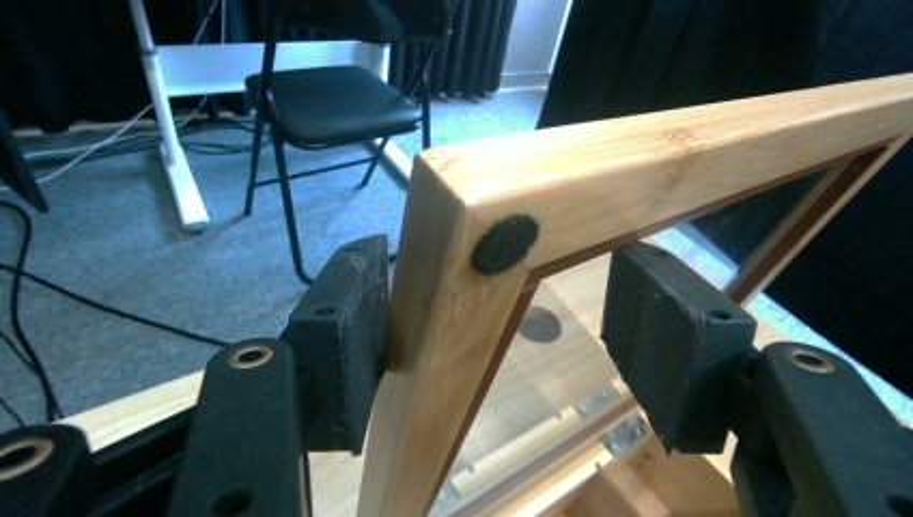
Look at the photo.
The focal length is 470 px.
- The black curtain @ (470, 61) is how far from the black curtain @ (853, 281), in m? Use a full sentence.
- The direct distance between the black curtain @ (853, 281) and the black curtain @ (470, 61) works out to 1.749 metres.
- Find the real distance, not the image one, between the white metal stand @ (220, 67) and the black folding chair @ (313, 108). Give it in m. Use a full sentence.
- The distance separating the white metal stand @ (220, 67) and the black folding chair @ (313, 108) is roughly 0.589 metres.
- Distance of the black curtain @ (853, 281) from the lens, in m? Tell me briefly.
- The black curtain @ (853, 281) is at a depth of 1.208 metres.
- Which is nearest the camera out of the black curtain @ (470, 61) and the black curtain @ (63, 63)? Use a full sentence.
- The nearer to the camera, of the black curtain @ (470, 61) and the black curtain @ (63, 63), is the black curtain @ (63, 63).
